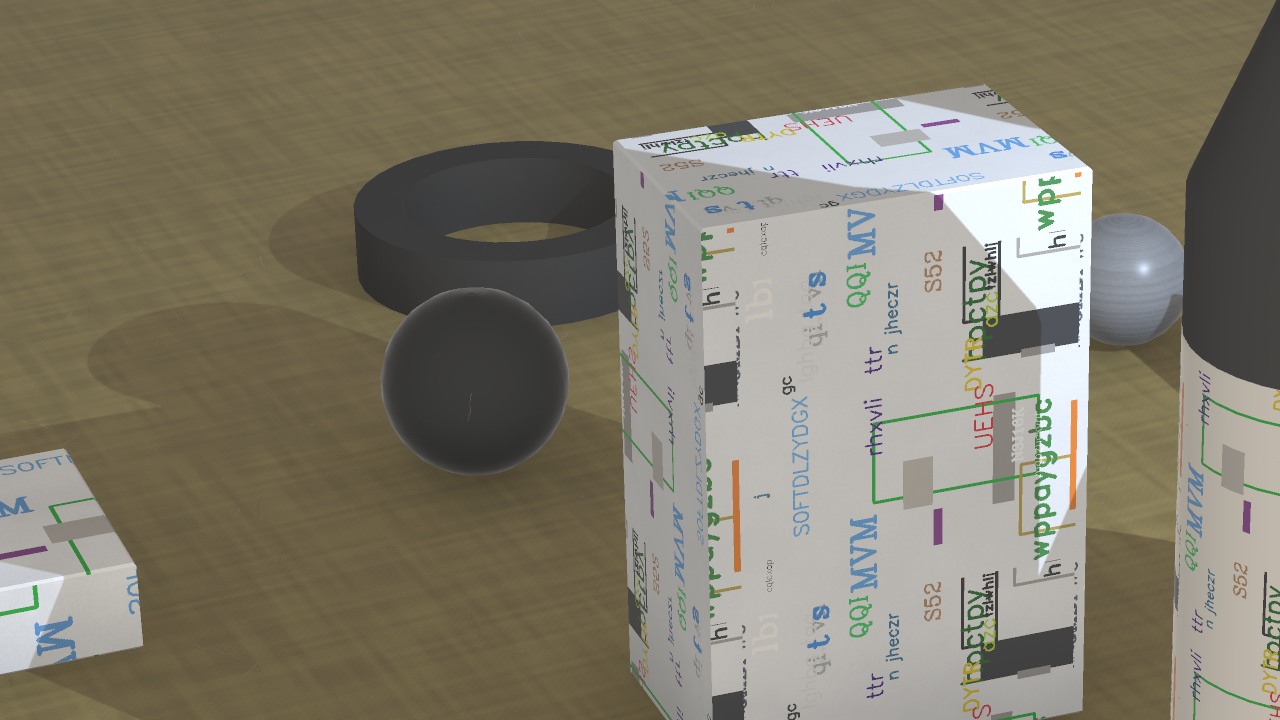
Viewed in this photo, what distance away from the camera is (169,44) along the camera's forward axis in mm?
1596

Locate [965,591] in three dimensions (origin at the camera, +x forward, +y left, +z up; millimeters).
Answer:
(1062, -85, -60)

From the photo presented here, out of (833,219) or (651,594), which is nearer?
(833,219)

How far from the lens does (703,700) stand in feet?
3.46

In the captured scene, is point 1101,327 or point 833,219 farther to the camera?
point 1101,327

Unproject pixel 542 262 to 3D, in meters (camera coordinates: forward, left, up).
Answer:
(1.325, 0.032, 0.032)

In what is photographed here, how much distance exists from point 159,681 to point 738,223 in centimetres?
23.3

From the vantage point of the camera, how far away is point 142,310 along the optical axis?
1356 mm

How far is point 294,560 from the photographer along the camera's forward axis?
1.19 meters

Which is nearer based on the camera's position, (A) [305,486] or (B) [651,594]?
(B) [651,594]

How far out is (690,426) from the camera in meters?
1.03

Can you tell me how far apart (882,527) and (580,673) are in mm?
115

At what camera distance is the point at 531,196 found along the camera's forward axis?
1413 mm

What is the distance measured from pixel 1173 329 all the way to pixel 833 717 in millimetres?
301

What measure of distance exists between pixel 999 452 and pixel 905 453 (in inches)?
1.05

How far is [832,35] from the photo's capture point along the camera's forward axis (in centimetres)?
158.4

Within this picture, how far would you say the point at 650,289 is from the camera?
3.419 feet

